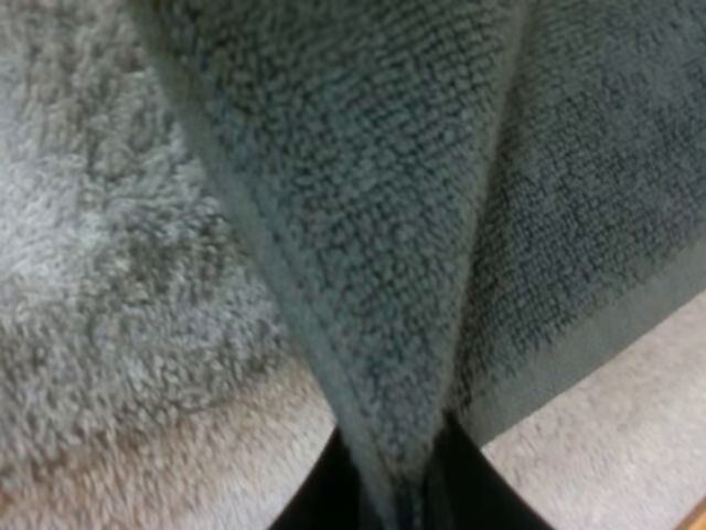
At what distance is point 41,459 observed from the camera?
117 mm

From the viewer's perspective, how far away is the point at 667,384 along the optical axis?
216 mm

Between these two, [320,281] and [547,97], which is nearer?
[320,281]

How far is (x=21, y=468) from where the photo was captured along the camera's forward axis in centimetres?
11.6

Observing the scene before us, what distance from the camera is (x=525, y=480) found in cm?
17.9

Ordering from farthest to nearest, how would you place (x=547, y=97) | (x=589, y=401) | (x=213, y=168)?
1. (x=589, y=401)
2. (x=547, y=97)
3. (x=213, y=168)

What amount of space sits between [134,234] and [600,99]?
96 millimetres

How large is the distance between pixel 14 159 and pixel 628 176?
118 millimetres

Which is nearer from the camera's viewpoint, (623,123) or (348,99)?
(348,99)

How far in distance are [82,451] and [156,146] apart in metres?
0.056

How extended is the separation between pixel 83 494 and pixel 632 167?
12.7 cm

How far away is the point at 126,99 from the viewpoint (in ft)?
0.356

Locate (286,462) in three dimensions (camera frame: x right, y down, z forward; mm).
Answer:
(-16, 37, 136)

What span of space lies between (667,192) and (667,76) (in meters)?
0.025

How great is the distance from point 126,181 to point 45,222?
1.5 cm

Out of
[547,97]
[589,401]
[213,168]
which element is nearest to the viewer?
[213,168]

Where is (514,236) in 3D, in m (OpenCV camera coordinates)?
(0.029, -0.008, 0.134)

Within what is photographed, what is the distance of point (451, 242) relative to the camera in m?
0.117

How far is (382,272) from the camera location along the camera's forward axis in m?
0.109

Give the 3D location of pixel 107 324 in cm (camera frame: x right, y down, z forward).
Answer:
(-4.6, 0.8, 11.9)

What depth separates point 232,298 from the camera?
4.34 inches

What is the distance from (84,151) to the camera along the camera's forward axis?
113mm

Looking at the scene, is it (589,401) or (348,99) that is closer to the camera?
(348,99)
